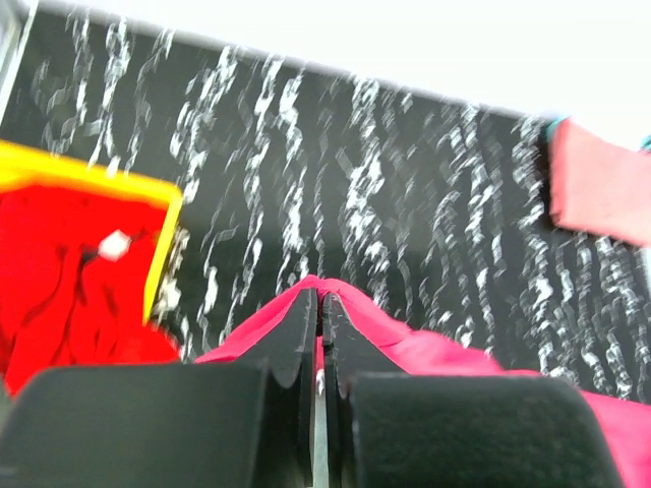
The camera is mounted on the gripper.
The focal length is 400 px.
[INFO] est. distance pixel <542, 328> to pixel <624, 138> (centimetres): 49.5
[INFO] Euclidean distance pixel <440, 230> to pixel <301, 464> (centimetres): 62.3
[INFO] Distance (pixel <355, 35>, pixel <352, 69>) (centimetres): 7.8
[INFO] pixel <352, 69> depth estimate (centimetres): 68.8
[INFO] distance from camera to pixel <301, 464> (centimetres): 7.2
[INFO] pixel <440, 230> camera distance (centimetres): 65.9
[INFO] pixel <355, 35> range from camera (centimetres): 61.2
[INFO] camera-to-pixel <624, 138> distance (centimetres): 84.2
